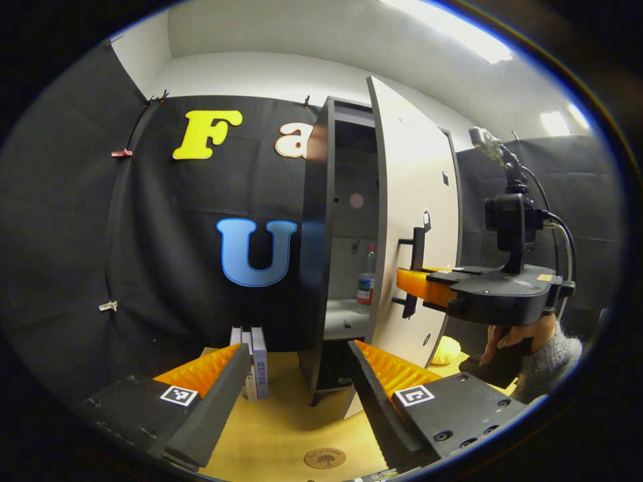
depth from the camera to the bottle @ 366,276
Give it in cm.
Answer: 61.3cm
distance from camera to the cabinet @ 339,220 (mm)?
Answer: 710mm
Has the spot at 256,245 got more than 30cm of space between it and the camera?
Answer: yes
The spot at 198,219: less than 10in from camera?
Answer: no
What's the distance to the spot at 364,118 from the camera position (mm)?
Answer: 463mm
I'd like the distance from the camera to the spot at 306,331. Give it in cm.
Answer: 54.7cm
